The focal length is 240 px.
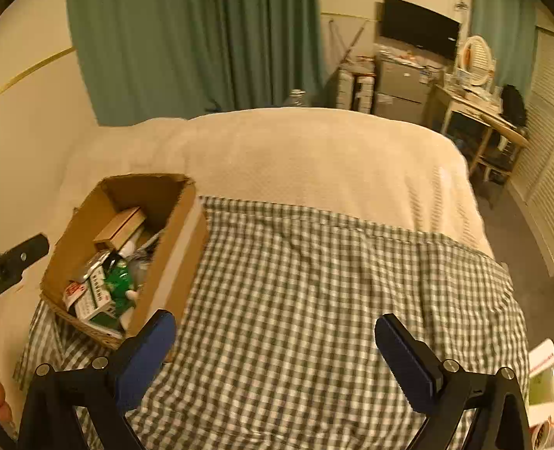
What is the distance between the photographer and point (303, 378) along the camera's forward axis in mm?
274

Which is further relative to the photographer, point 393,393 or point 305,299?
point 305,299

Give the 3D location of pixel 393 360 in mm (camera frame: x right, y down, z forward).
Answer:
(49, 55, 79)

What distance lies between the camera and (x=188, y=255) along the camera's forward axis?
0.351 metres

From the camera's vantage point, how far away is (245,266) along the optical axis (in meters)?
0.399

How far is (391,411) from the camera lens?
222mm

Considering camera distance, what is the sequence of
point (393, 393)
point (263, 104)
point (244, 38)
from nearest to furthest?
point (393, 393) < point (244, 38) < point (263, 104)

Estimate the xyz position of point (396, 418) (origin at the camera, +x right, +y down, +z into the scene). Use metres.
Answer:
(0.164, 0.257, 0.213)

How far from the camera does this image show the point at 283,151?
513mm

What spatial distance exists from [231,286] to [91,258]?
0.870ft

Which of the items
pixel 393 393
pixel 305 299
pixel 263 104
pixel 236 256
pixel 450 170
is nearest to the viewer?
pixel 393 393

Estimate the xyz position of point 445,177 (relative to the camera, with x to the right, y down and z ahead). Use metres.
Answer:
(0.419, -0.127, 0.484)

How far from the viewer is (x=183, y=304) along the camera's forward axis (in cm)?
34.2

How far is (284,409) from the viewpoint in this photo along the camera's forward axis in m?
0.242

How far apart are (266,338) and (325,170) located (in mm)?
348

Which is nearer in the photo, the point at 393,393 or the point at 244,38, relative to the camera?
the point at 393,393

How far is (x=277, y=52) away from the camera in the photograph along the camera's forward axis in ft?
5.791

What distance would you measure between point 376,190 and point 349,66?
5.252 feet

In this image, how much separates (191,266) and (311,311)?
20.3 centimetres

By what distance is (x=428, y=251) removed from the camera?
37.4 centimetres

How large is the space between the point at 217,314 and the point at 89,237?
0.276 meters

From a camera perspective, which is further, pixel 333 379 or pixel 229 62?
pixel 229 62

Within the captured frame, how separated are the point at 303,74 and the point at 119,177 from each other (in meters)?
2.032
